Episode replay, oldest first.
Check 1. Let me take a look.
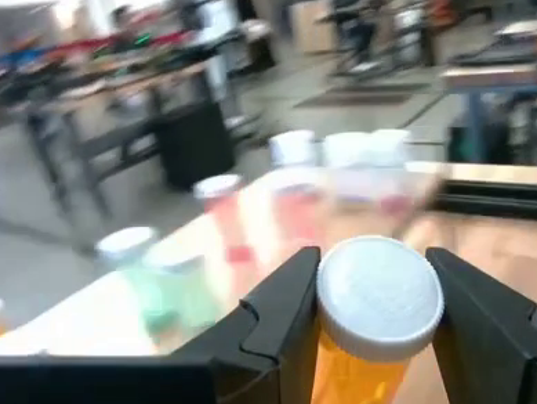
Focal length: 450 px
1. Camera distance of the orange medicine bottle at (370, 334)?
0.08 m.
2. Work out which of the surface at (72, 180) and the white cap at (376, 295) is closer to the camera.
The white cap at (376, 295).
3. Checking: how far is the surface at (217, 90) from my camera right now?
4.03 m.
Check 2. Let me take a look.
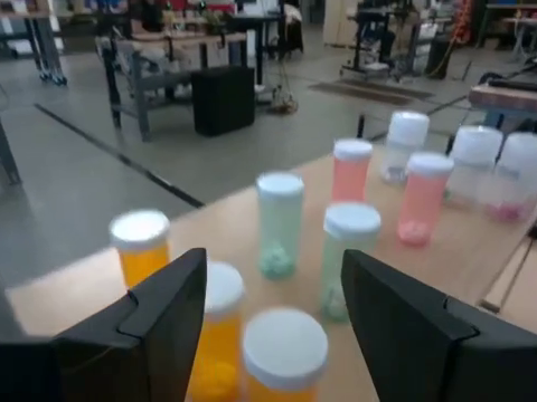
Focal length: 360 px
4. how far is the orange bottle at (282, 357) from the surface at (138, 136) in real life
3.51 m.
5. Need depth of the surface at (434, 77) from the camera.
5.24 m.
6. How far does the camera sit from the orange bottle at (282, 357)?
0.11 m.
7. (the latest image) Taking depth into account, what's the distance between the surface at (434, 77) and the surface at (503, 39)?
0.99 m.
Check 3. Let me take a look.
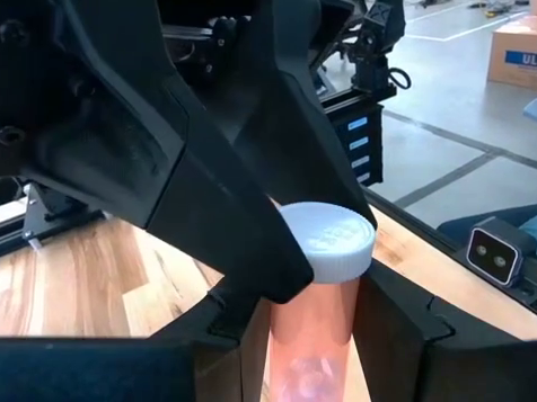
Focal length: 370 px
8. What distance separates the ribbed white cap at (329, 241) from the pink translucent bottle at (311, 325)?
0.02 m.
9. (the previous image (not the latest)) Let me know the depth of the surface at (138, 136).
3.33 m.
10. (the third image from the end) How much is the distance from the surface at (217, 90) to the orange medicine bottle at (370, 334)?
4.09 m.
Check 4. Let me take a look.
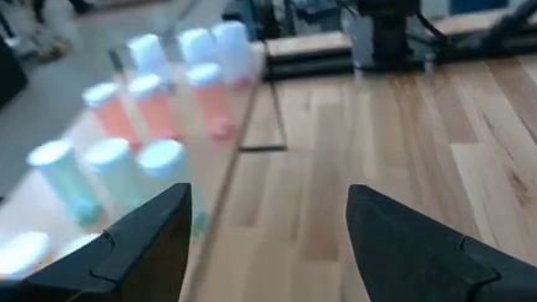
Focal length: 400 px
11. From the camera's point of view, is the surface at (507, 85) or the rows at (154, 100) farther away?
The surface at (507, 85).
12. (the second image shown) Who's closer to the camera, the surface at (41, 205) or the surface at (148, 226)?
The surface at (148, 226).
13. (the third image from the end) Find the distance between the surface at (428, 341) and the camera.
0.07 m.
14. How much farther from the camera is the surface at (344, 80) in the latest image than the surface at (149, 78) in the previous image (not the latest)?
0.60 m.
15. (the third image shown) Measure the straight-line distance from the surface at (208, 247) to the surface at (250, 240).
0.01 m.
